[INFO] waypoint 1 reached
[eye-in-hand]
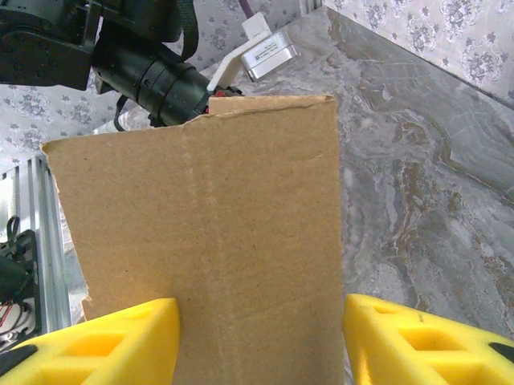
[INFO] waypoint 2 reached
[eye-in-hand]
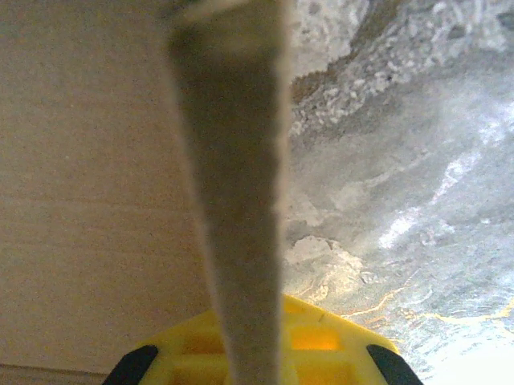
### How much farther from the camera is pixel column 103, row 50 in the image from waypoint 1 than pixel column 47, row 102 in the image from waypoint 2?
0.20 meters

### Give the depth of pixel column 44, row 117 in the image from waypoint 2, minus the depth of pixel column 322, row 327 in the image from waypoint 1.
-0.03 meters

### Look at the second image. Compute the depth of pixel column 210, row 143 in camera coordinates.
0.06 meters

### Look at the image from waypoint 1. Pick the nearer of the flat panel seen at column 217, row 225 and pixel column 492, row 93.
the flat panel seen at column 217, row 225

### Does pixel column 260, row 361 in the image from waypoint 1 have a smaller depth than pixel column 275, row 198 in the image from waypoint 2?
no

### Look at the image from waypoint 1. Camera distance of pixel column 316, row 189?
0.09 meters

